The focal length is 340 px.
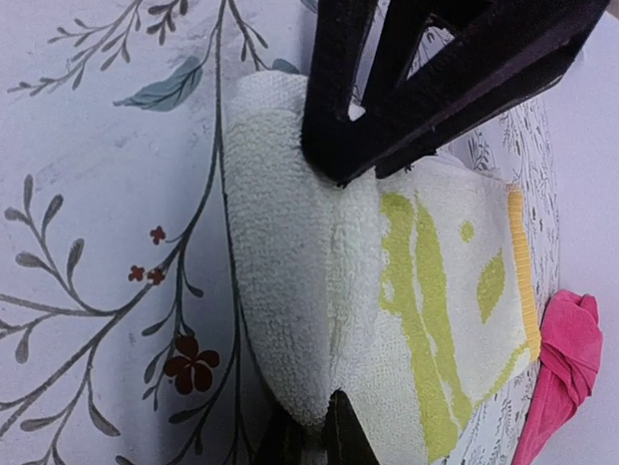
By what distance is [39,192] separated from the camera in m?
0.057

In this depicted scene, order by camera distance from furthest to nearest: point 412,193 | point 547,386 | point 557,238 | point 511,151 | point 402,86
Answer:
point 557,238 > point 547,386 > point 511,151 > point 412,193 > point 402,86

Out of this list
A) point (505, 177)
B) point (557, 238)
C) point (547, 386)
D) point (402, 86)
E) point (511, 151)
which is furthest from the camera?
point (557, 238)

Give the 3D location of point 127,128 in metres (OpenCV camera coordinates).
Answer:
(-0.044, -0.025, 0.071)

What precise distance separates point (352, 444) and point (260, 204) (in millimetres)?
60

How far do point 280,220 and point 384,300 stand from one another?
4.3 centimetres

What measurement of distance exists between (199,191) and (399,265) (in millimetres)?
67

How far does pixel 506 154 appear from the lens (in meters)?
0.249

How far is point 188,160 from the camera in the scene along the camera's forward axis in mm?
81

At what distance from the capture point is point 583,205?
388mm

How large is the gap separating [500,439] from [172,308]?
318 millimetres

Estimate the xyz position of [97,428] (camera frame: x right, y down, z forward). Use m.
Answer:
(-0.050, 0.046, 0.060)

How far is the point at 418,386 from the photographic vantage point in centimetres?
10.9

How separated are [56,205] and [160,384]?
49 mm

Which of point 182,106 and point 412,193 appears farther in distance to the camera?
point 412,193

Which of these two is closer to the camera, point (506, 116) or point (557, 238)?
point (506, 116)

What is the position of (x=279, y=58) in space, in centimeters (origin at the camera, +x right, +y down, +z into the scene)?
(-1.0, -5.7, 10.1)

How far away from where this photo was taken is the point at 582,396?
1.015 feet

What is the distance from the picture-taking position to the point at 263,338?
81 mm

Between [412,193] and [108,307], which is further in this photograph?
[412,193]

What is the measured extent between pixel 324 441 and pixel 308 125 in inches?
3.16

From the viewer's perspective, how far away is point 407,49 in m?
0.101

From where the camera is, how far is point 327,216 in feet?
0.281
